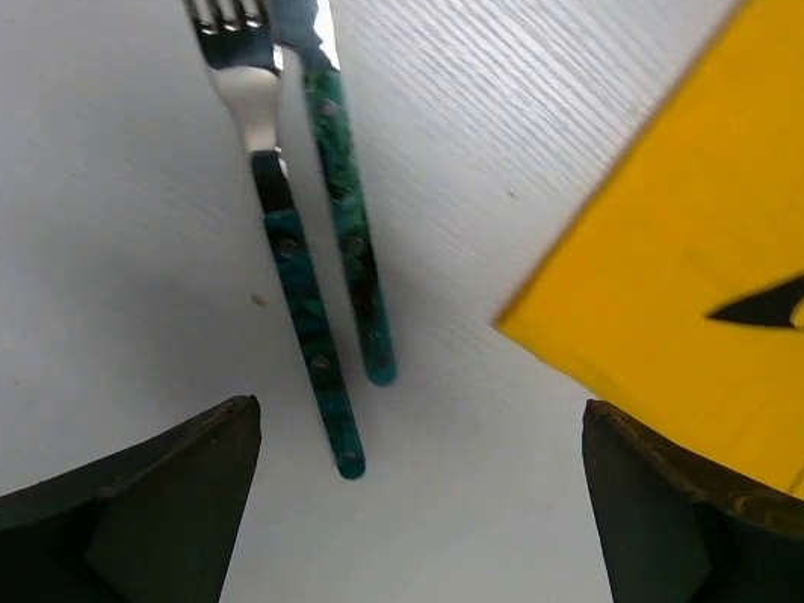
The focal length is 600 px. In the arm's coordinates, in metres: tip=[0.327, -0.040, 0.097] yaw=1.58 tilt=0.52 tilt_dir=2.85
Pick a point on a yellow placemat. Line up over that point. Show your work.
Yellow placemat: at (738, 290)
Spot straight below the gripper: (390, 307)
Gap right in the picture ≈ 0.142 m
Gap up in the picture ≈ 0.001 m
Picture right, in the arm's axes = (cos(yaw), sin(yaw)) = (cos(1.58), sin(1.58)) = (-0.009, 1.000)
Picture up, in the arm's axes = (-sin(yaw), cos(yaw)) = (-1.000, -0.009)
Move = gap right × picture right + gap up × picture up = 0.142 × (-0.009, 1.000) + 0.001 × (-1.000, -0.009) = (-0.002, 0.142) m
Goal = tip + move = (0.327, -0.040) + (-0.002, 0.142) = (0.325, 0.102) m
Length of the move = √((-0.002)² + 0.142²) = 0.142 m
Lined up before the move (within 0.02 m)? 0.142 ≥ 0.02, so no
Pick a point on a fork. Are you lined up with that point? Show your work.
Fork: at (233, 34)
Spot straight below the gripper: (390, 307)
Gap right in the picture ≈ -0.046 m
Gap up in the picture ≈ 0.092 m
Picture right, in the arm's axes = (cos(yaw), sin(yaw)) = (cos(1.58), sin(1.58)) = (-0.009, 1.000)
Picture up, in the arm's axes = (-sin(yaw), cos(yaw)) = (-1.000, -0.009)
Move = gap right × picture right + gap up × picture up = -0.046 × (-0.009, 1.000) + 0.092 × (-1.000, -0.009) = (-0.092, -0.047) m
Goal = tip + move = (0.327, -0.040) + (-0.092, -0.047) = (0.235, -0.087) m
Length of the move = √((-0.092)² + (-0.047)²) = 0.103 m
Lined up (within 0.02 m)? 0.103 ≥ 0.02, so no
